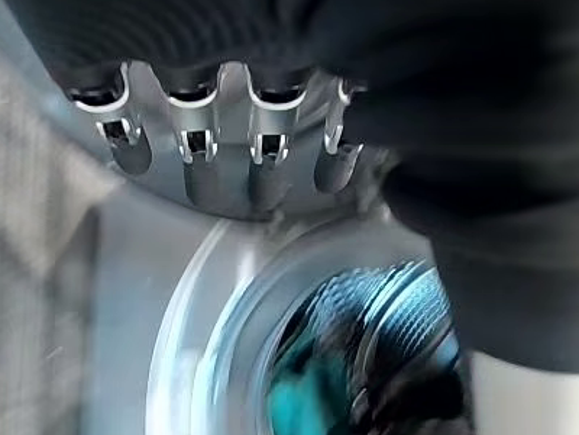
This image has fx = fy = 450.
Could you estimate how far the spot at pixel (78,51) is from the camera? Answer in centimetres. 8.2 centimetres
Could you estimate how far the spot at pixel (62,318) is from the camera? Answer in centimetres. 54.9 centimetres
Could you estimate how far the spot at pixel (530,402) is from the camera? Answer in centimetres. 6.8 centimetres
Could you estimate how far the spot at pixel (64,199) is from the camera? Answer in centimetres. 57.9 centimetres
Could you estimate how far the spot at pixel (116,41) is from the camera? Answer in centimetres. 7.8 centimetres
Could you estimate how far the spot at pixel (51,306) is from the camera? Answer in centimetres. 54.1 centimetres
